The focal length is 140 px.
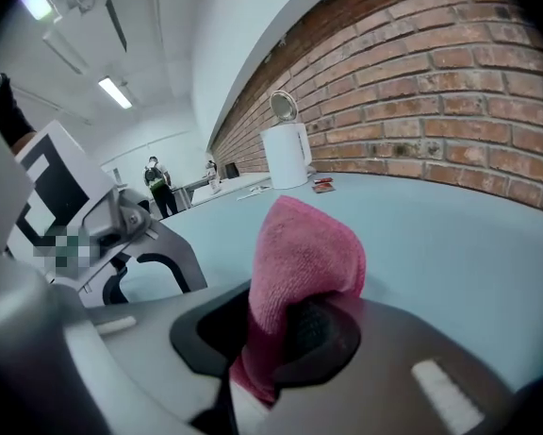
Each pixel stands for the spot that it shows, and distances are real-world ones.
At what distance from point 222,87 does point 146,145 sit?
312.7 cm

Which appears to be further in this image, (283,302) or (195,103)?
(195,103)

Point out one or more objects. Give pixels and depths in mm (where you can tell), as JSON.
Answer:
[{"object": "person", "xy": [158, 185]}, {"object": "folded pink cloth", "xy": [305, 247], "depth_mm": 91}]

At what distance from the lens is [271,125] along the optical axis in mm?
773

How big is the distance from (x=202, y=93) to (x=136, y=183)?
2726mm

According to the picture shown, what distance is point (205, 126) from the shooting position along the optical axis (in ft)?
6.534

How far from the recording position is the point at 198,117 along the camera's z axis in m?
2.225

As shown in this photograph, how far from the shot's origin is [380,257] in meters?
0.141

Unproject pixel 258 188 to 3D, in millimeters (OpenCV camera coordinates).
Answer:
(-52, -120, 575)

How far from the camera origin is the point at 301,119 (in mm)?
564

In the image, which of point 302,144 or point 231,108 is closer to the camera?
point 302,144

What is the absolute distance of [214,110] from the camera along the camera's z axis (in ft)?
4.024

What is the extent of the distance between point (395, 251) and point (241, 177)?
1.110m

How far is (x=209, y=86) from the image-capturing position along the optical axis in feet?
3.439

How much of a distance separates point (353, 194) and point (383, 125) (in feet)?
0.820

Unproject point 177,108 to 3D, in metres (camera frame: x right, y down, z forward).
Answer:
(-2.262, -2.616, 2.515)

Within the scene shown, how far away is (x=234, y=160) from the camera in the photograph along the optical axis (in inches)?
67.54
